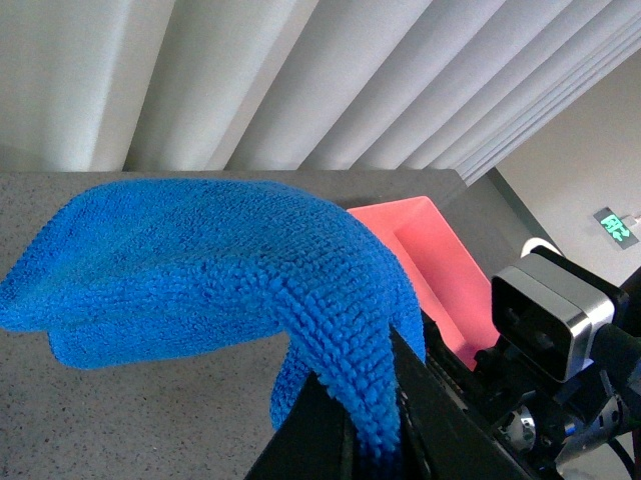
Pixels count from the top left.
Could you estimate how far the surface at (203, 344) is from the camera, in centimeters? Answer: 15.0 cm or so.
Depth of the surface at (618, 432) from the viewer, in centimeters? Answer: Roughly 22.3 cm from the viewpoint.
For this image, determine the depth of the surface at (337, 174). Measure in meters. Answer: It's roughly 0.813 m from the lens.
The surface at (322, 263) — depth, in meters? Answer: It's about 0.079 m away.
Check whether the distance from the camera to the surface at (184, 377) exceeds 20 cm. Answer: yes
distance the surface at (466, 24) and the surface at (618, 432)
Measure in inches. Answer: Straight line: 23.0 in.
